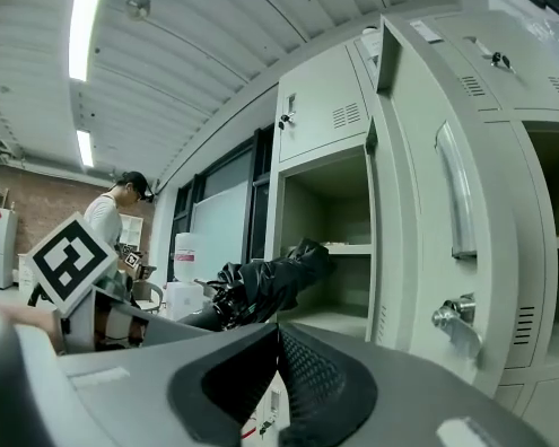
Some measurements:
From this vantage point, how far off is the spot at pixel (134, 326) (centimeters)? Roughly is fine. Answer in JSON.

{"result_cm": 10}

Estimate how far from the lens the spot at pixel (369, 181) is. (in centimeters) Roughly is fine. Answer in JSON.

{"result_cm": 30}

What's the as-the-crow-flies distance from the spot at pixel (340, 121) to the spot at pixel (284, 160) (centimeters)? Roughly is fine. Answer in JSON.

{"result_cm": 18}

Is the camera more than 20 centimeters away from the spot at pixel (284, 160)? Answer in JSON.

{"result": true}

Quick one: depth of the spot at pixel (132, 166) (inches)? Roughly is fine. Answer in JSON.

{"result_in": 113}

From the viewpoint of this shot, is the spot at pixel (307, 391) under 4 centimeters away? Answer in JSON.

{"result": false}

